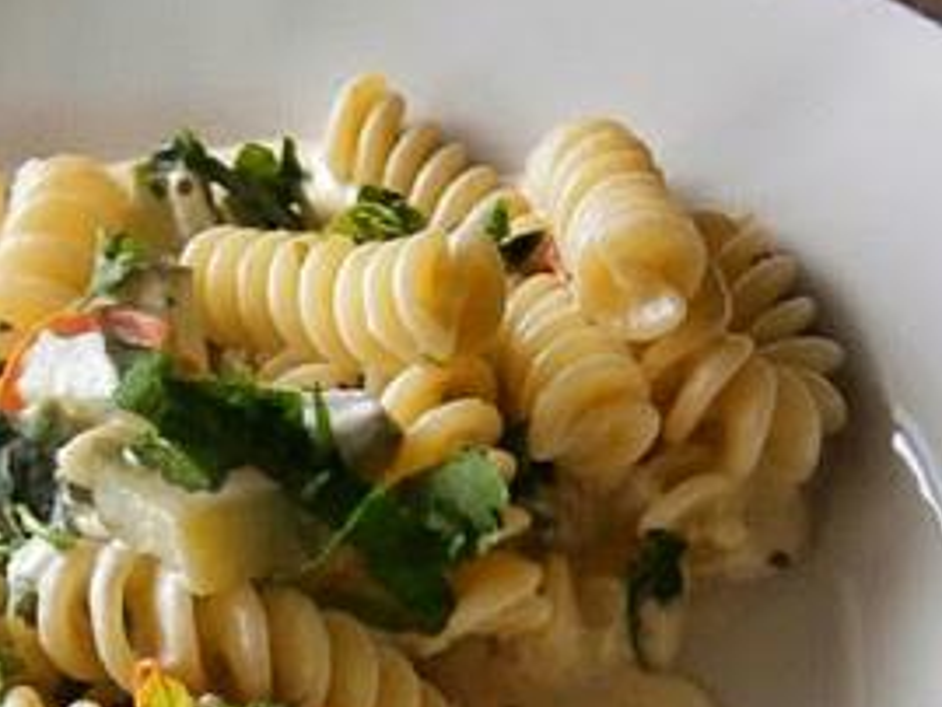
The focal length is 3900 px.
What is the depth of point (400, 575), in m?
0.363
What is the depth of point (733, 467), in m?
0.381
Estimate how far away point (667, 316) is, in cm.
37.7
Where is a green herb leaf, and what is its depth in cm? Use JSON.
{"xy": [425, 533], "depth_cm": 36.4}
